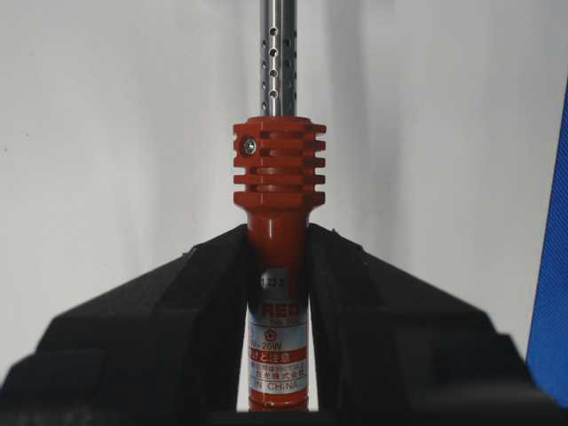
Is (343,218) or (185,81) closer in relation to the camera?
(185,81)

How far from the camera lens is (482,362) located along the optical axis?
72 mm

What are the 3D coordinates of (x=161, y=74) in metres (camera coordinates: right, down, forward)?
(-0.040, -0.049, 0.193)

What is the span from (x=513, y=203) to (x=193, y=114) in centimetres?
13.5

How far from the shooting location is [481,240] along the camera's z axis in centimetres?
24.0

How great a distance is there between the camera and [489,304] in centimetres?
25.3

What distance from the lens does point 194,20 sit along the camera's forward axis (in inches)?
7.44

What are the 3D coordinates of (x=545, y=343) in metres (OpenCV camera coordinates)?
(0.124, 0.057, 0.269)

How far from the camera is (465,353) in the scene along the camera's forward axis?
74 millimetres

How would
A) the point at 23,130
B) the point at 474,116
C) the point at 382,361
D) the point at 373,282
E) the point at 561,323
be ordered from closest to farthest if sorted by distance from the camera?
the point at 382,361
the point at 373,282
the point at 23,130
the point at 474,116
the point at 561,323

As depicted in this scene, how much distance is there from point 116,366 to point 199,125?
0.140 meters

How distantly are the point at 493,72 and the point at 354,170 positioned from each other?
0.209ft

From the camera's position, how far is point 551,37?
21.6 cm

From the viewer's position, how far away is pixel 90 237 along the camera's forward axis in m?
0.208

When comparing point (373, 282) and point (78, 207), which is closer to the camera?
point (373, 282)

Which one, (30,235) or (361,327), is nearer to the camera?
(361,327)

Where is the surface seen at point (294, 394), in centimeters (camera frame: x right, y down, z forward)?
(0.4, 4.5, 15.1)

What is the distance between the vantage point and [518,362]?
0.237 ft

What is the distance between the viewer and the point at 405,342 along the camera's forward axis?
2.98 inches

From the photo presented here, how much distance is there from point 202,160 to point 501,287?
0.463 ft

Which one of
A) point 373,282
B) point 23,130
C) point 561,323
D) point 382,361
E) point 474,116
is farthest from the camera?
point 561,323

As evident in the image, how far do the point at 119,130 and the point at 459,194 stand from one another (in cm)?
13.3
